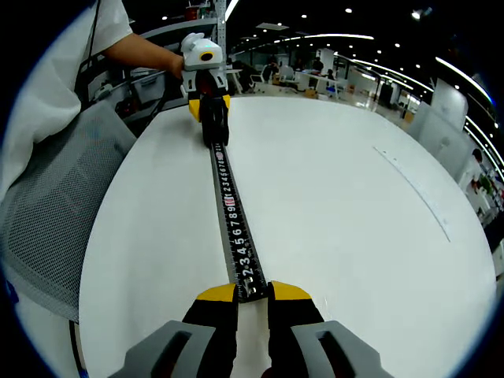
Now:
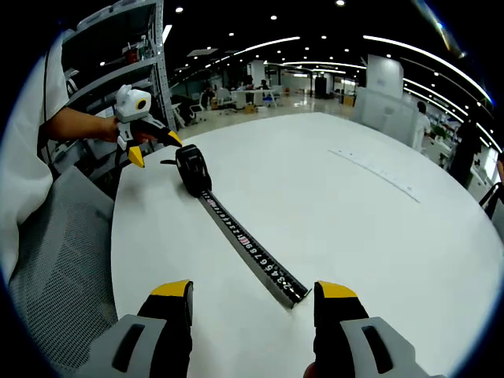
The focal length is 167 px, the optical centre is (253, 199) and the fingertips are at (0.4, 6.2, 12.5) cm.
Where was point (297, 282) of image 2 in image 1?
[260, 273]
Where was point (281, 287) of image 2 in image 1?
[239, 270]
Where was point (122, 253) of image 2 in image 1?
[119, 185]
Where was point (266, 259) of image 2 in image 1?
[241, 230]
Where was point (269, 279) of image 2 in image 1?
[231, 255]
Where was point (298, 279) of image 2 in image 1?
[263, 269]
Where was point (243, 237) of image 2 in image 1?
[231, 197]
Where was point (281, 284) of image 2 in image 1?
[241, 267]
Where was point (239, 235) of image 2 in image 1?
[227, 194]
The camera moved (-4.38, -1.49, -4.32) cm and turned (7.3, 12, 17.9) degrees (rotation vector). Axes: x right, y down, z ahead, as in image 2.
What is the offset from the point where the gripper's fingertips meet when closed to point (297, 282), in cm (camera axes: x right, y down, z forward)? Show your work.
In image 1: (260, 273)
Lens distortion: too large to triangulate
Depth ≈ 15.6 cm
Right of the camera ≈ 4.6 cm
Down from the camera ≈ 8.7 cm
From the fingertips = (right, down, depth) - fingertips = (4.6, 8.7, 15.6) - (0.4, 6.2, 12.5) = (4.2, 2.5, 3.1) cm
Would closing now pinch that exact spot? no
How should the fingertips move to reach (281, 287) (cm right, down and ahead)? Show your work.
In image 1: (239, 270)
Lens distortion: noticeable, but triangulation still works here
Without the rotation = (239, 270) rotated by (-7.3, -12, -17.9) degrees = (230, 306)
Shift in x = 230 - 281 = -51 px
Pixels from centre = 230 - 253 = -23 px
Depth = (focal length * move right - pixels from centre * move ahead) / shift = (167 * (-4.38) - (-23) * (-4.32)) / (-51) = (-731.46 - 99.36) / (-51) = -830.82 / (-51) = 16.3 cm
Right of the camera ≈ 3.0 cm
Down from the camera ≈ 9.5 cm
From the fingertips = (right, down, depth) - fingertips = (3.0, 9.5, 16.3) - (0.4, 6.2, 12.5) = (2.6, 3.3, 3.8) cm
Would closing now pinch that exact spot? no
